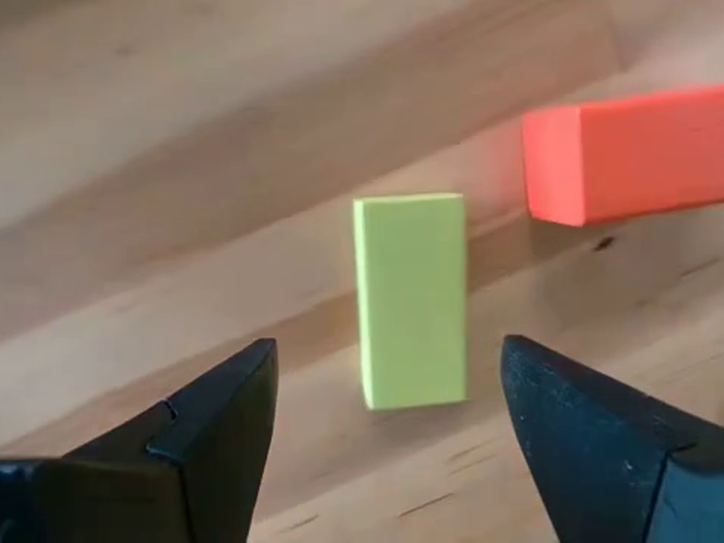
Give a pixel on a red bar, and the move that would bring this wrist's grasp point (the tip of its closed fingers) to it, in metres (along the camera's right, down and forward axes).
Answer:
(665,148), offset (0.069, -0.050, 0.015)

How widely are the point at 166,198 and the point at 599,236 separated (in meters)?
0.133

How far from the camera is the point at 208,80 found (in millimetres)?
133

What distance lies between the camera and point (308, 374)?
154mm

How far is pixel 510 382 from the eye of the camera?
10.2 centimetres

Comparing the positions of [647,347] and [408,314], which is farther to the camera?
[647,347]

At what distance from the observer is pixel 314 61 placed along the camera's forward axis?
13.5cm

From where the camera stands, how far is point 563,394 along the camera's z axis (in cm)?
8.1

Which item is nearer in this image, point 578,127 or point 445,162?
point 578,127

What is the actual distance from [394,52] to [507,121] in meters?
0.039

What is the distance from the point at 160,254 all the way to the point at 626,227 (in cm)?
14.5

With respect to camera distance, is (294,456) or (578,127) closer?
(578,127)

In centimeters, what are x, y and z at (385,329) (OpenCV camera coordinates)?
(0.7, 1.6, 13.9)

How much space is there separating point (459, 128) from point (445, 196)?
0.081 feet

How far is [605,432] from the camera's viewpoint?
0.071 meters

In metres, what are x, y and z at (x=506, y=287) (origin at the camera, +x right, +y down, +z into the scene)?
(0.046, 0.005, 0.157)

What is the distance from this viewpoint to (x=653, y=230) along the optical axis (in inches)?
6.32

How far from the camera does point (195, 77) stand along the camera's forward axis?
13.2 cm

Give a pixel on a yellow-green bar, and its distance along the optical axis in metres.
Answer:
(411,299), 0.138 metres
